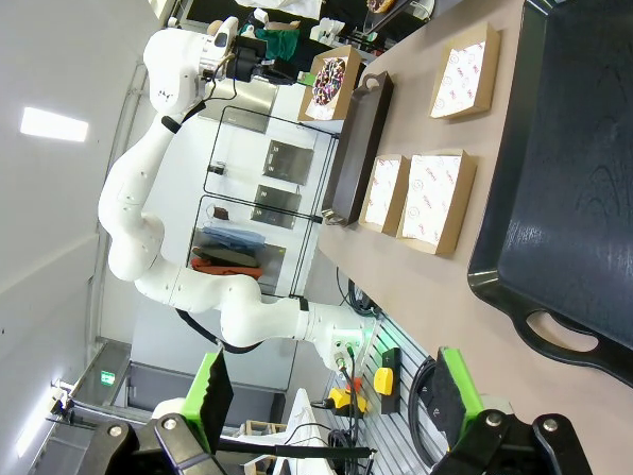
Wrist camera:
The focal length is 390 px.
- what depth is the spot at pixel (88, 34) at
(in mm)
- About 2338 mm.
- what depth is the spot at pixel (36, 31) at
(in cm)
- Roughly 167.5 cm from the viewpoint.
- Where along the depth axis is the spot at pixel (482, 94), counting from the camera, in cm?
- The camera is 46.1 cm from the spot at pixel (482, 94).
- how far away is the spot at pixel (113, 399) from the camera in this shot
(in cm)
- I'd estimate 375.0 cm.
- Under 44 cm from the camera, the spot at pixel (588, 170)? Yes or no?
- Yes
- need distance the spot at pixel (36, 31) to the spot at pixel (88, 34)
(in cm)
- They're about 73.1 cm apart.
